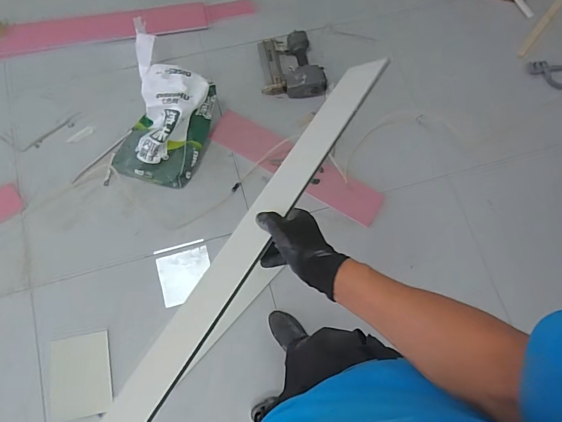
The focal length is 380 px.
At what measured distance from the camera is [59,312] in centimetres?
124.8

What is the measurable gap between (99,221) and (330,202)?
2.646 feet

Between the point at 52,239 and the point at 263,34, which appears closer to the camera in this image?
the point at 52,239

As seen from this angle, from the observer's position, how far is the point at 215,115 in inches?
54.29

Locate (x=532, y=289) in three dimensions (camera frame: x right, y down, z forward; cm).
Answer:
(95.4, 29.9, 144.5)

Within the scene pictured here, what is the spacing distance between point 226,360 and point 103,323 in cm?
42.1

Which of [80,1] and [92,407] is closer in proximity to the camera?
[92,407]

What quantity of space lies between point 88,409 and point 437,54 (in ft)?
5.925

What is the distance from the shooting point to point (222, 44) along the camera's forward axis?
1.488 metres

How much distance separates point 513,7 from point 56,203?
5.894 ft

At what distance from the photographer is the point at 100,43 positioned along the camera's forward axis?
4.553ft

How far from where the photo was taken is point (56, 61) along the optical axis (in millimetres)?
1361

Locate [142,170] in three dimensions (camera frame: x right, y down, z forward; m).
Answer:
(-0.472, -0.137, 1.296)

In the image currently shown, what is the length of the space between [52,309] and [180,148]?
2.216 feet

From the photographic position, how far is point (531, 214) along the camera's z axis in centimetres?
147.6

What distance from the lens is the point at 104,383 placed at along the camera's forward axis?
1246 mm

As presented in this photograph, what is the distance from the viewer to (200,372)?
48.37 inches

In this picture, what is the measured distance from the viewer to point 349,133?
4.583 feet

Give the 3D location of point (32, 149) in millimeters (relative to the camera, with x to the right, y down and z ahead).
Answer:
(-860, -214, 1319)

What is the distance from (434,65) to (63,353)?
1.718 meters

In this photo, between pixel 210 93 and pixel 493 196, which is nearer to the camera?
pixel 210 93
